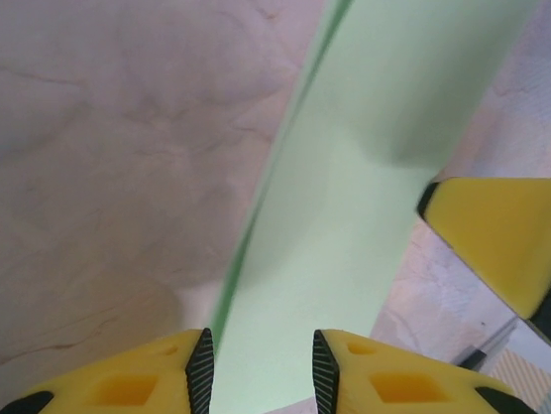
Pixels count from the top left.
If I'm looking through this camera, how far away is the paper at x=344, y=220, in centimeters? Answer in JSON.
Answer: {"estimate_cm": 12.9}
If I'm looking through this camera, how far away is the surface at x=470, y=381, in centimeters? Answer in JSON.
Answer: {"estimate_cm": 6.7}
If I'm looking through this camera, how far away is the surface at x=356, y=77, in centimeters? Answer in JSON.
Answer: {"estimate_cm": 10.3}
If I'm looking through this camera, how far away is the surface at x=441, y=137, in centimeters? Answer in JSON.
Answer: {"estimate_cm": 15.4}
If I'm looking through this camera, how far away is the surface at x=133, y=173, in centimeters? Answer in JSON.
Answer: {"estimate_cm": 7.0}
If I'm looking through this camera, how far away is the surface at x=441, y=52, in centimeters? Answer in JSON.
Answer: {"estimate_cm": 12.8}
